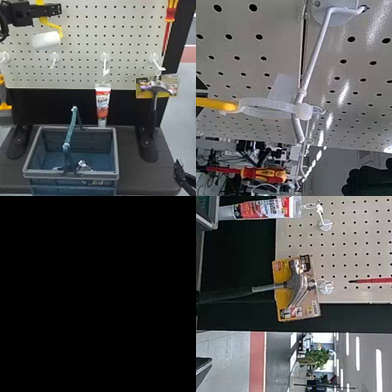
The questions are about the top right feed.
Which of the surface at column 286, row 63 and the white hook at column 312, row 57 is at the greater distance from the camera?
A) the white hook at column 312, row 57
B) the surface at column 286, row 63
B
Does the gap between the lens and the surface at column 240, row 103 exceed 20 centimetres?
A) Yes
B) No
B
So how far away from us is the surface at column 310, row 93 in this picture?
A) 92.8 centimetres
B) 181.9 centimetres
C) 47.3 centimetres
D) 24.1 centimetres
D
Any idea how far the white hook at column 312, row 57 is from the surface at column 310, row 93?
A) 21.8 centimetres
B) 13.5 centimetres
C) 5.1 centimetres
D) 8.3 centimetres
B
I want the one farther from the camera, the surface at column 325, row 180 or the surface at column 327, row 85.
A) the surface at column 327, row 85
B) the surface at column 325, row 180
B
